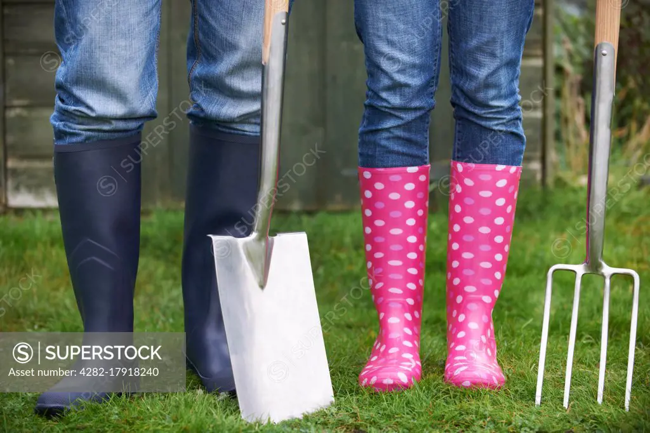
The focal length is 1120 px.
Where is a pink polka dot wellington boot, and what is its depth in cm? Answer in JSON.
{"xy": [396, 270], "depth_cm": 182.4}
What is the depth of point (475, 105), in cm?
179.5
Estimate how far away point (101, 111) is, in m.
1.662
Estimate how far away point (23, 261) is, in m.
2.661
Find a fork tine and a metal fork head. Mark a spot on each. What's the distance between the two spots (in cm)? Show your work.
Fork tine: pixel (631, 335), depth ≈ 166.5 cm
Metal fork head: pixel (574, 325), depth ≈ 170.2 cm
Difference in the image plane ≈ 7.8 cm
Depth difference = 170.2 - 166.5 = 3.7 cm
Distance = sqrt(difference in the image plane^2 + depth difference^2) = sqrt(7.8^2 + 3.7^2) = 8.6 cm
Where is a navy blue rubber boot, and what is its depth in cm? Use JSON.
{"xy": [98, 242], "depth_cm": 170.3}
